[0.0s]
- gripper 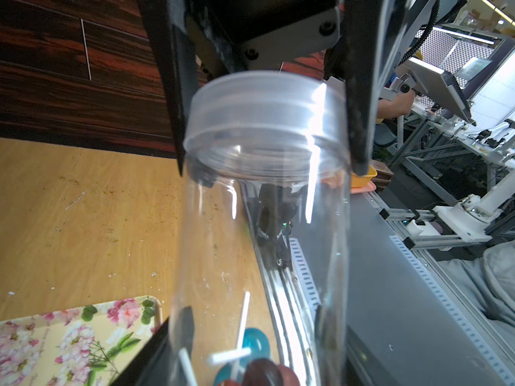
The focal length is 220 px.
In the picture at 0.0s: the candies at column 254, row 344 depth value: 2.5 inches
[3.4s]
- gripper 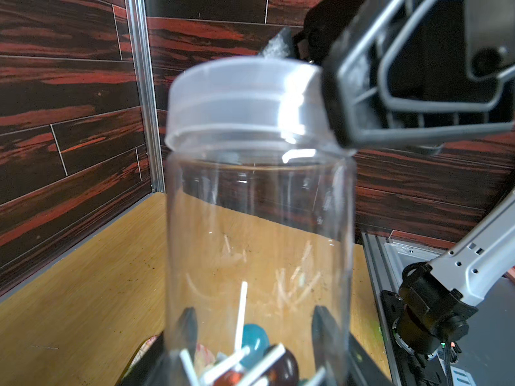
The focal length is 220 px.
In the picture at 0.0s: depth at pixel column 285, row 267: 2.7 inches
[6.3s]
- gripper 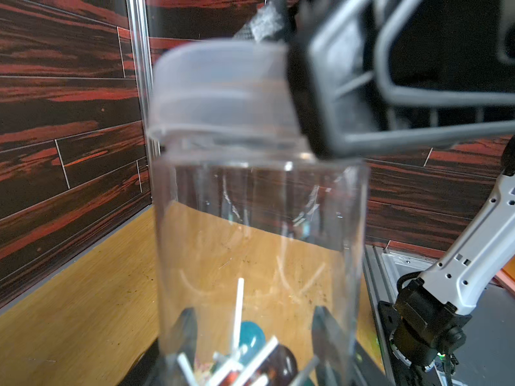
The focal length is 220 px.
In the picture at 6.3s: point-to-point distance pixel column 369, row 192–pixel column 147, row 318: 23.8 inches
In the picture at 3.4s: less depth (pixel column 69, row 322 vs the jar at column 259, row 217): The jar at column 259, row 217
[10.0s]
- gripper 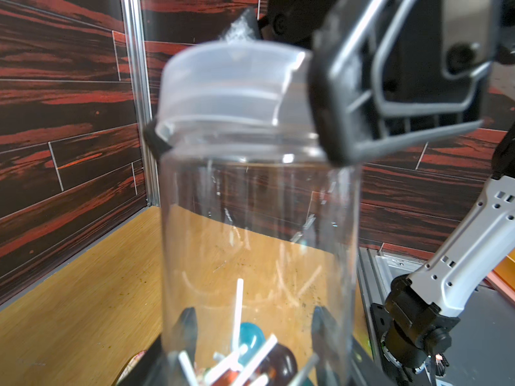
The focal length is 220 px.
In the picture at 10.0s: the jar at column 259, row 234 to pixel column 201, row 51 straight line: 2.0 inches
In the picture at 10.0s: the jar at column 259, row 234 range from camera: 2.4 inches
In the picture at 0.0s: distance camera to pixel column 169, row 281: 14.8 inches
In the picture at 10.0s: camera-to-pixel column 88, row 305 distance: 16.5 inches
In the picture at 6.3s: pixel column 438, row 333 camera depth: 13.2 inches
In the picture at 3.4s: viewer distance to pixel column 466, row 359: 15.5 inches
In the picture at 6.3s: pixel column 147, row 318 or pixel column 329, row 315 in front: Pixel column 329, row 315
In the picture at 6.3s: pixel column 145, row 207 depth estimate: 28.7 inches
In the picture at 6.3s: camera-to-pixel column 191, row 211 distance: 2.5 inches
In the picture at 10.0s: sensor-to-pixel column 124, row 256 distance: 21.2 inches
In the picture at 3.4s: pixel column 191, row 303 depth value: 2.3 inches
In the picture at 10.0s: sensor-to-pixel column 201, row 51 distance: 2.3 inches
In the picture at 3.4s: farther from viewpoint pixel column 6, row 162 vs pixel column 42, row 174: Pixel column 42, row 174
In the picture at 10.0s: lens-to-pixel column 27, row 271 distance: 17.5 inches
